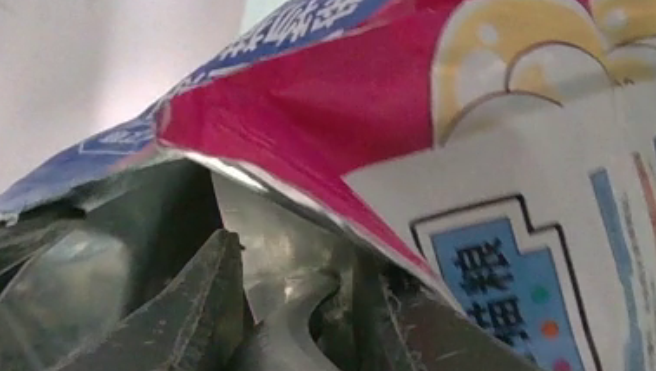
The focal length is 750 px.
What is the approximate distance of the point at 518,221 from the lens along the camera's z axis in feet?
0.534

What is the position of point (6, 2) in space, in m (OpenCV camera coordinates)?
(-0.269, -0.153, 0.607)

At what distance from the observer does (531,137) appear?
0.161m

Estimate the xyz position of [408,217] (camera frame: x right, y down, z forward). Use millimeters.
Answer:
(16, 6, 154)

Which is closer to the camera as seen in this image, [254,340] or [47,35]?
[254,340]

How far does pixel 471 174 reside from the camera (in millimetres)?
156

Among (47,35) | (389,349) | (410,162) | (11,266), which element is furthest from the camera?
(47,35)

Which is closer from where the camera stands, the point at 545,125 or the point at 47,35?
the point at 545,125

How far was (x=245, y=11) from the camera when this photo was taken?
2.226 ft

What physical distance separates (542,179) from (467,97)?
2.6cm

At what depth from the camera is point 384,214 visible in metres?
0.151

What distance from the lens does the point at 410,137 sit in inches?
5.90

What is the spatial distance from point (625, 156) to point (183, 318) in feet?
0.412

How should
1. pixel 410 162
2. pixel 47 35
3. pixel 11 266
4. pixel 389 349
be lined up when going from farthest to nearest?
pixel 47 35, pixel 11 266, pixel 410 162, pixel 389 349

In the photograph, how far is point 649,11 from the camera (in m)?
0.190

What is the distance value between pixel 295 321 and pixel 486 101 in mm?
66

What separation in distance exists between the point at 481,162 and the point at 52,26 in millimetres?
574

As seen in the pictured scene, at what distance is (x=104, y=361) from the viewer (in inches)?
3.26

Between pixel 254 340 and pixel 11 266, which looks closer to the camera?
pixel 254 340

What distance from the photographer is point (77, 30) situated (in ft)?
2.159

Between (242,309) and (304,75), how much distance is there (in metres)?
0.049

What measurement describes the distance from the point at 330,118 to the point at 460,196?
33 mm

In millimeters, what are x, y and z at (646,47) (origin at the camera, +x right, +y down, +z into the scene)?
(80, -35, 189)
